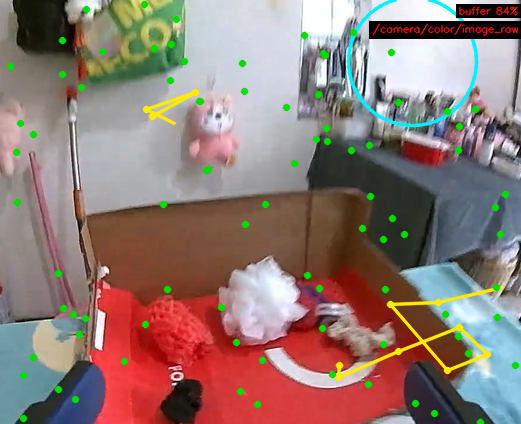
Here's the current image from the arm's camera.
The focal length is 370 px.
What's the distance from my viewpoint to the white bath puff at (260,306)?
Roughly 0.379 m.

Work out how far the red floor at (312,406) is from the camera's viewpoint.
Roughly 0.317 m.

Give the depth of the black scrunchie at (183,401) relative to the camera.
Roughly 0.287 m.

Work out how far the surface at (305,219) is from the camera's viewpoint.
Roughly 0.482 m.

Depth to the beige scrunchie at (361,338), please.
Roughly 0.379 m.

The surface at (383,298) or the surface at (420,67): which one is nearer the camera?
The surface at (383,298).

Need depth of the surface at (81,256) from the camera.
Roughly 1.313 m.

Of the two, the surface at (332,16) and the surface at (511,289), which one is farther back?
The surface at (511,289).

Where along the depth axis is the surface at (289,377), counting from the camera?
Roughly 0.352 m.

